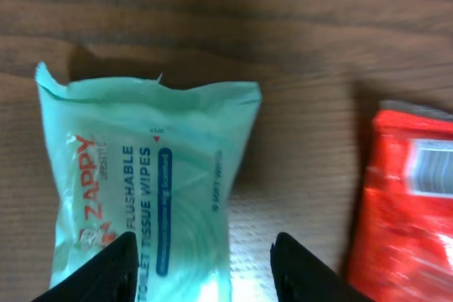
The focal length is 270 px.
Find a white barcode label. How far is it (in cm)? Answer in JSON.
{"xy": [438, 169], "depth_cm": 9.9}
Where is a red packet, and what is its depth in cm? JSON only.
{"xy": [410, 252], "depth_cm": 10.5}
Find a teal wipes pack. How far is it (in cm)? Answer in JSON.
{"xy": [145, 139], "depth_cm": 10.6}
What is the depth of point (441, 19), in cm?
11.8
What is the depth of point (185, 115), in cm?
11.0
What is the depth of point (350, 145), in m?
0.123
